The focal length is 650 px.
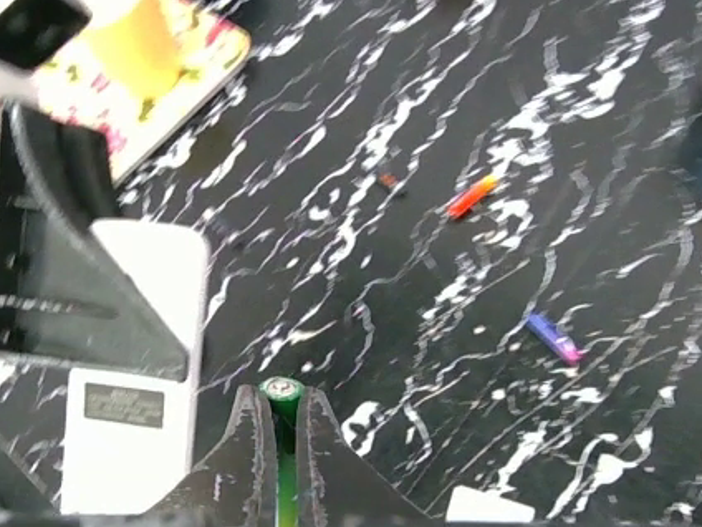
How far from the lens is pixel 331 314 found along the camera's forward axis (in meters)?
0.492

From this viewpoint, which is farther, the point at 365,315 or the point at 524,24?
the point at 524,24

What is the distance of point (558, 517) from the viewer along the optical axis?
0.395 meters

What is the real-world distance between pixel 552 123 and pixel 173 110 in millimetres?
341

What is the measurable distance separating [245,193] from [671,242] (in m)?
0.330

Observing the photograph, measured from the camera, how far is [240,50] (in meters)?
0.643

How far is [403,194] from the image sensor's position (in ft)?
1.744

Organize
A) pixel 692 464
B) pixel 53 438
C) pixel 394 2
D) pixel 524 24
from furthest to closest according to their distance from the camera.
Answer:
pixel 394 2 → pixel 524 24 → pixel 53 438 → pixel 692 464

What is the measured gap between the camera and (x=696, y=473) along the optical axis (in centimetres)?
39.4

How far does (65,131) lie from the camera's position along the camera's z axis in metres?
0.278

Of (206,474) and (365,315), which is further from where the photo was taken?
(365,315)

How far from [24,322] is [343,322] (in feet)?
0.887

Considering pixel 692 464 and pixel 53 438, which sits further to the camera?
pixel 53 438

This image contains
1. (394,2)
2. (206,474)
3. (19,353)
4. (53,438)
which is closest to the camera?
(206,474)

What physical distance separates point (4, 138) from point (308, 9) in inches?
18.79

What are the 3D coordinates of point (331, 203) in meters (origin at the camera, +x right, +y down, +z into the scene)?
(-0.017, -0.049, 0.542)

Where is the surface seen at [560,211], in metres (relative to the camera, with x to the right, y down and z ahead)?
(0.154, -0.038, 0.498)

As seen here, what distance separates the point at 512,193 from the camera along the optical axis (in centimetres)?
51.3

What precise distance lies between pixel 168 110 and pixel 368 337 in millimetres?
312

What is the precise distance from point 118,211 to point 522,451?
0.290 metres

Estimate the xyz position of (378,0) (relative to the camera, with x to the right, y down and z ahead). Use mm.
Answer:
(25, -250, 646)

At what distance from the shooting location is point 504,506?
402mm

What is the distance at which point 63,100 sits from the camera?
661 millimetres
